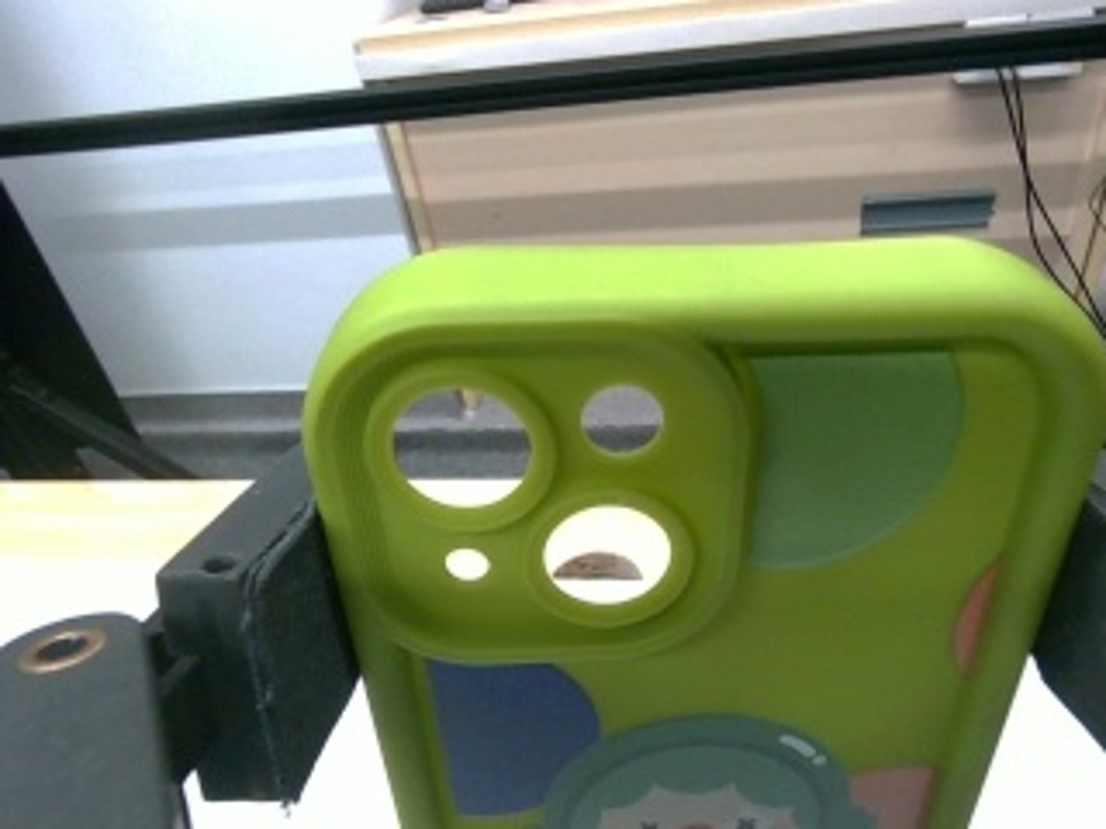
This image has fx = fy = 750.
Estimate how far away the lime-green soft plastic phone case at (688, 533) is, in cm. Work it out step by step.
Actual size ~ 7.4 cm
Edge pixels: (330, 533), (1066, 533)
Size in pixels = 1066 - 330 = 736 px
Depth = focal length * actual size / size in pixels = 750 * 7.4 / 736 = 7.5 cm
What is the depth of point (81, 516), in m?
0.472
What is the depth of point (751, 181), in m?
1.279
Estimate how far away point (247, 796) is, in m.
0.072
